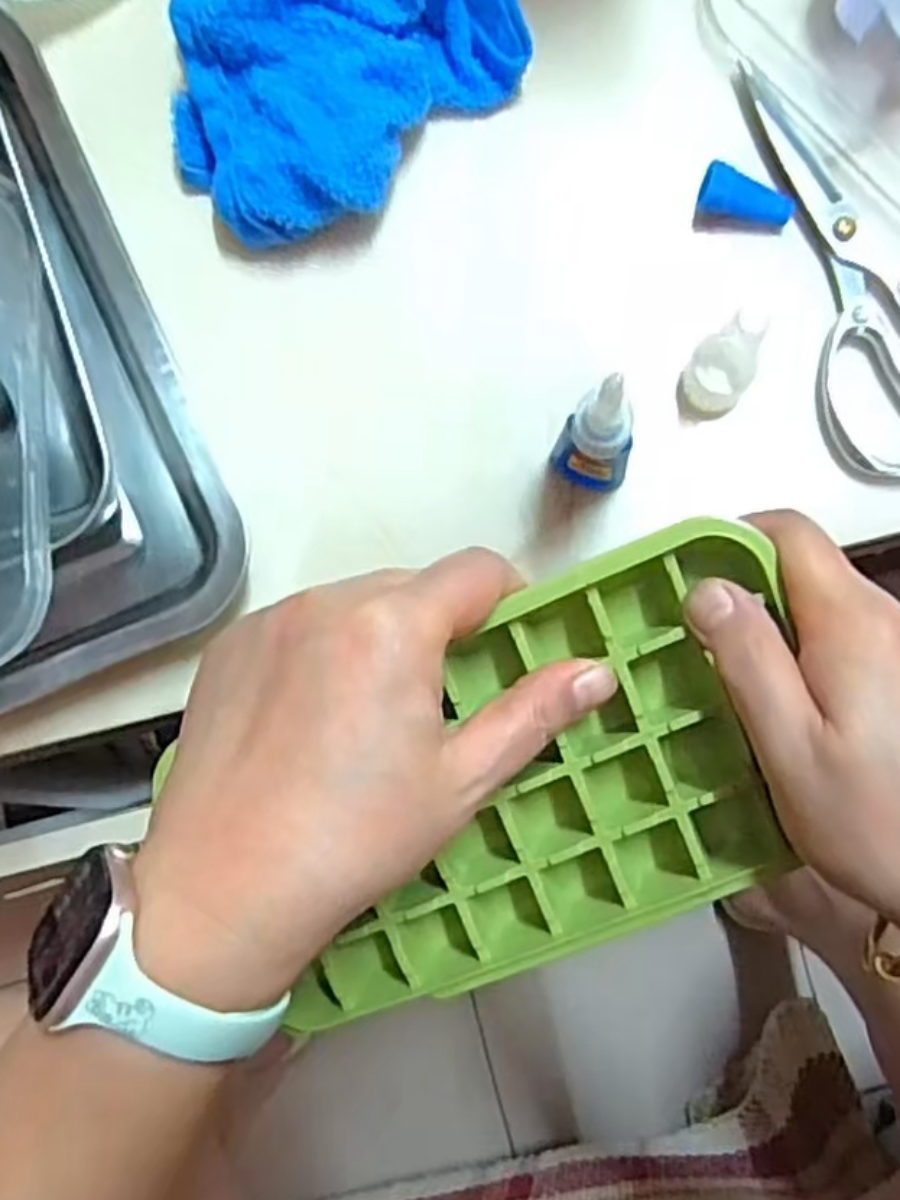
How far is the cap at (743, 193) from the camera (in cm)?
37.6
